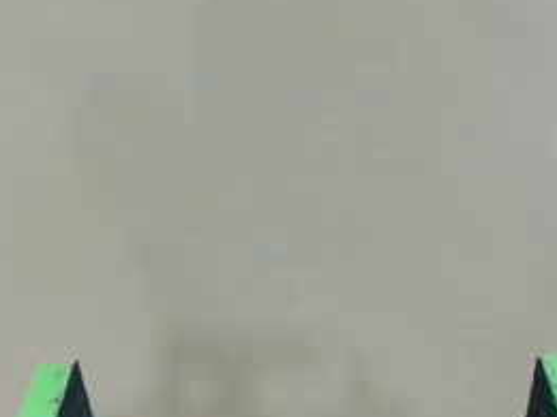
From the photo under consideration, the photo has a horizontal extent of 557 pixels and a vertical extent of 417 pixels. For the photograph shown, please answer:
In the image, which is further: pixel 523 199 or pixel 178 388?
pixel 523 199

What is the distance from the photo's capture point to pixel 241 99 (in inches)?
18.41

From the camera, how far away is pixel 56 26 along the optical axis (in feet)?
1.54

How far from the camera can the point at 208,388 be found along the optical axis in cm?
42.7

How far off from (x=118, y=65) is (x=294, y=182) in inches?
5.13

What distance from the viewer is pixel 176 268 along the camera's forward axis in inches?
17.36

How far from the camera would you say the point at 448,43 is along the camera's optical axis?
1.601ft

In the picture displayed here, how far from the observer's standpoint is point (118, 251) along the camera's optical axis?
0.44 m

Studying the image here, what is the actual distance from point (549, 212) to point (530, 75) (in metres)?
0.09

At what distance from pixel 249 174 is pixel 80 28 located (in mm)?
143

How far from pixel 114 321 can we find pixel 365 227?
0.508ft

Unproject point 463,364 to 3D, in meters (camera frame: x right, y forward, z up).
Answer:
(0.107, 0.440, -0.092)

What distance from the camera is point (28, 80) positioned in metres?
0.46

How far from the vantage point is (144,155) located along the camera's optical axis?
45.5 centimetres

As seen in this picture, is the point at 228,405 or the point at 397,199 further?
the point at 397,199

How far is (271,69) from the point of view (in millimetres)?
473

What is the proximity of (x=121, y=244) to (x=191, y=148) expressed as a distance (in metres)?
0.07

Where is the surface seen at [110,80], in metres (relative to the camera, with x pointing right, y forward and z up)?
(-0.103, 0.464, 0.078)

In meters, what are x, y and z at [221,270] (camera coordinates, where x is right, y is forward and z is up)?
(-0.032, 0.442, -0.036)

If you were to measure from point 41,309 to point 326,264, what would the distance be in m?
0.17
